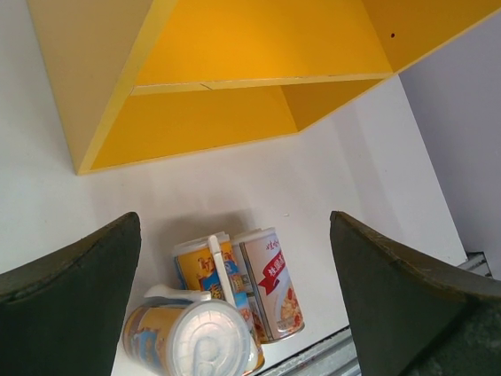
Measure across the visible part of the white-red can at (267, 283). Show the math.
True span: about 12.1 cm
Endpoints: (251, 232), (284, 338)
Apparent span = sqrt((284 - 251)^2 + (338 - 232)^2) = 111 px
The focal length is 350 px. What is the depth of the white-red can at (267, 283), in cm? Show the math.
Depth = focal length * true span / apparent span = 350 * 12.1 / 111 = 38.2 cm
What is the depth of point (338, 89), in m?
0.478
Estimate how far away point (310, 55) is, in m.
0.333
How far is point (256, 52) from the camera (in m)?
0.294
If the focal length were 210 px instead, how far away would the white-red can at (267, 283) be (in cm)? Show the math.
Depth = focal length * true span / apparent span = 210 * 12.1 / 111 = 22.9 cm
